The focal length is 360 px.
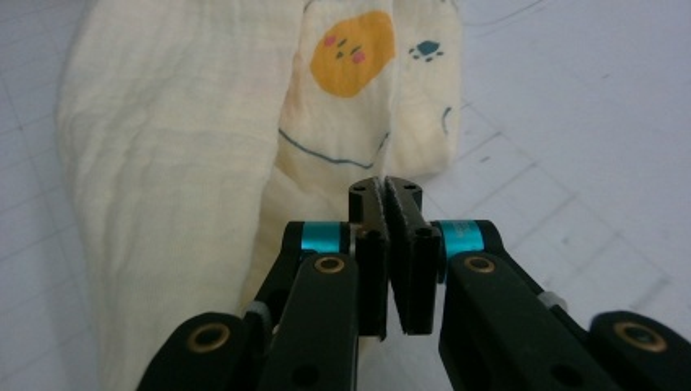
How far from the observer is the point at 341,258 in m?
0.07

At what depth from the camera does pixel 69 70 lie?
14.3 cm

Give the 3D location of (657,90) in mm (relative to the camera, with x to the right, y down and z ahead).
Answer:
(152, -51, 171)

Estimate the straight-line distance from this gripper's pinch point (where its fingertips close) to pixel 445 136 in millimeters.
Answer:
50

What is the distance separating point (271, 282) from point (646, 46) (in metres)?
0.23

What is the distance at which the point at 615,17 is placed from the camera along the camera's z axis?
200mm

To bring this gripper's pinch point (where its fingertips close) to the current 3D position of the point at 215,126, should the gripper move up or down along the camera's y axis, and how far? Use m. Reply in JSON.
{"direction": "up", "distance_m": 0.030}

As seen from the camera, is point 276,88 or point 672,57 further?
point 672,57

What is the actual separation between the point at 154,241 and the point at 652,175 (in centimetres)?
18.8

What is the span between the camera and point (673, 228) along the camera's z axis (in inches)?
5.25

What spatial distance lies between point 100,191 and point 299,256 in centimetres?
6.8

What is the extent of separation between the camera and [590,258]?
0.13 m

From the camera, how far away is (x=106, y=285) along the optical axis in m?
0.10

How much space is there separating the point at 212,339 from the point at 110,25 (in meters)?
0.16

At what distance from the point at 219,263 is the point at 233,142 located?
4.2cm

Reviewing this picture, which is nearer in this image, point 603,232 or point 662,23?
point 603,232

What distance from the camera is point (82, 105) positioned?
129 mm

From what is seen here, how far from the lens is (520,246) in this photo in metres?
0.13

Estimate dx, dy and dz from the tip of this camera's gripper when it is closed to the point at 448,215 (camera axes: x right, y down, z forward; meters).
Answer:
(0.030, 0.001, 0.021)

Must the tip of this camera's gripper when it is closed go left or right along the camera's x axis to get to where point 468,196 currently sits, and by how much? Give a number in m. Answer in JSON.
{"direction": "right", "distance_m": 0.039}

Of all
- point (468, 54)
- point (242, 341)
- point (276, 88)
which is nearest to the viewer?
point (242, 341)

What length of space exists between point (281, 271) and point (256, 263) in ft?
0.09

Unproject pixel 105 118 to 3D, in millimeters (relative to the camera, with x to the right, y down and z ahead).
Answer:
(-84, -27, 123)

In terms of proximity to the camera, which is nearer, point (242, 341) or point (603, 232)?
point (242, 341)

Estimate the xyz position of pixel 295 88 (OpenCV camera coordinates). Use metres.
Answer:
(-0.017, -0.037, 0.124)

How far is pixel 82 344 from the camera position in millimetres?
107

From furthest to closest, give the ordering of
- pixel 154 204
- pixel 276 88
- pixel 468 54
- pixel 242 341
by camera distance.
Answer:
pixel 468 54
pixel 276 88
pixel 154 204
pixel 242 341
